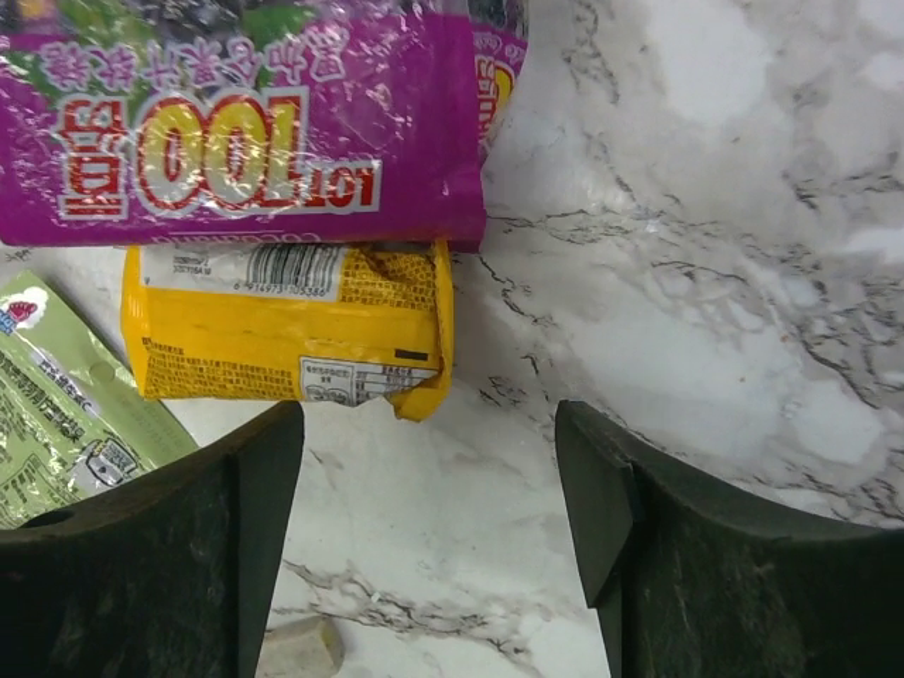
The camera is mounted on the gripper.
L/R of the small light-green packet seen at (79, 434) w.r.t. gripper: Left.
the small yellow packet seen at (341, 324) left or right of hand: Left.
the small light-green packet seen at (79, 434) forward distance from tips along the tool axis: 2.3cm.
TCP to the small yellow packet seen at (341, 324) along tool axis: 2.5cm.
